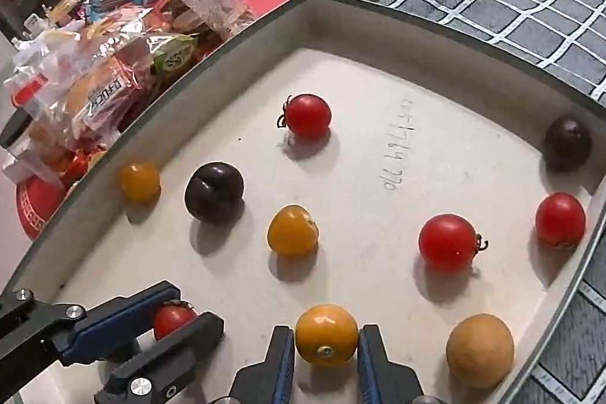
How wide is the small round orange fruit @ (327, 332) from the gripper's point of view?
=> Approximately 2.1 cm.
Estimate the camera's range to the small round orange fruit @ (327, 332).
=> Estimated at 11.5 cm.
